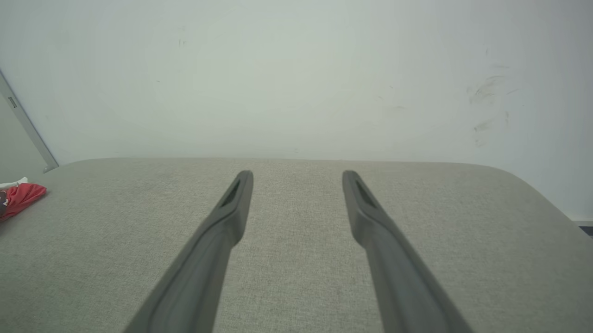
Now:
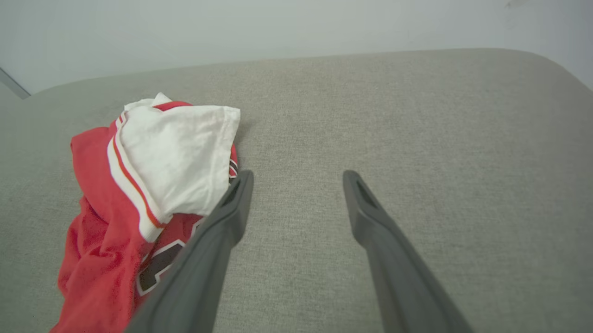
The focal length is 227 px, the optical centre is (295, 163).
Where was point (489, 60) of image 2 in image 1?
[462, 175]
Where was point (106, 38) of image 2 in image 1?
[144, 125]
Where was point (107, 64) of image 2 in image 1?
[137, 145]
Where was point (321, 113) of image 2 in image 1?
[325, 212]
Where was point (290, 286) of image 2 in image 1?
out of view
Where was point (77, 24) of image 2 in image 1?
[122, 112]
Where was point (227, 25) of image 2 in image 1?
[248, 127]
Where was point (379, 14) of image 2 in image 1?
[371, 129]
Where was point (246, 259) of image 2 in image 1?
out of view
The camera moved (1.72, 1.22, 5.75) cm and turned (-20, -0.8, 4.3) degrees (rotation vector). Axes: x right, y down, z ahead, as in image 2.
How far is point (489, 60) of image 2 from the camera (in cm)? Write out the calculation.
In image 1: (462, 175)
Lens distortion: too large to triangulate
Depth by eye ≈ 32.2 cm
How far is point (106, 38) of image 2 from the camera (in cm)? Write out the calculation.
In image 1: (144, 125)
Lens distortion: too large to triangulate
Depth by eye ≈ 56.5 cm
